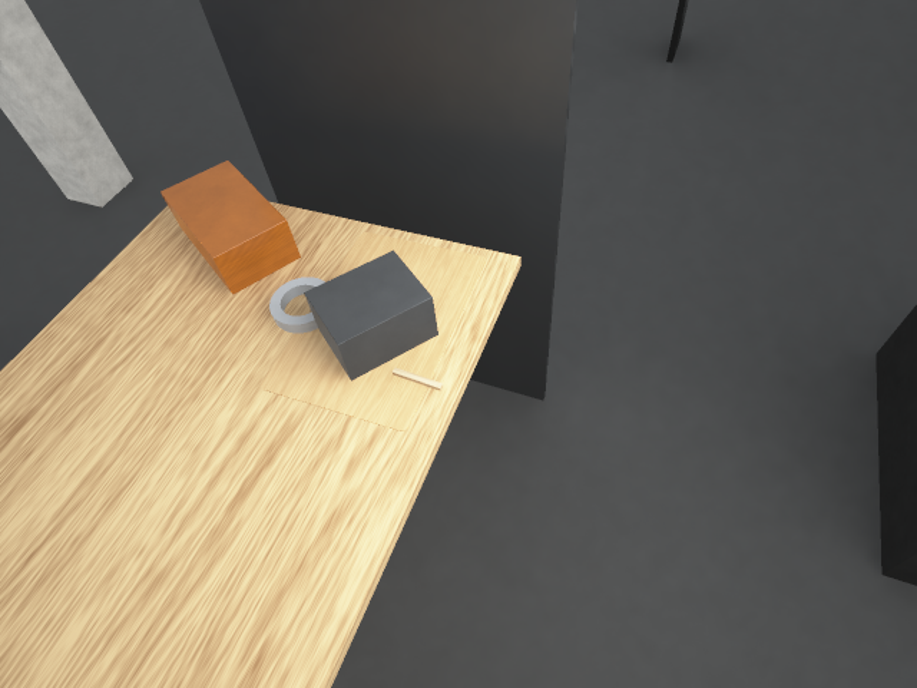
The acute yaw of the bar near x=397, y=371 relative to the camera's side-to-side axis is 24 deg.
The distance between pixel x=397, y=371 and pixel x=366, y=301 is 12.7cm.
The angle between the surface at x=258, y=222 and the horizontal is 0 deg.
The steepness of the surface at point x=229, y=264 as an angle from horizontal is 90 deg.
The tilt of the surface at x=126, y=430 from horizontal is 0 deg.
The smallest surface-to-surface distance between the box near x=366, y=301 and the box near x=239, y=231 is 18.8cm.
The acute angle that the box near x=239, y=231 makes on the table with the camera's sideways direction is 51 deg.
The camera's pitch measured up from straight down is 38 deg.
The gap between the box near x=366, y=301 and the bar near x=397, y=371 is 2.2cm.
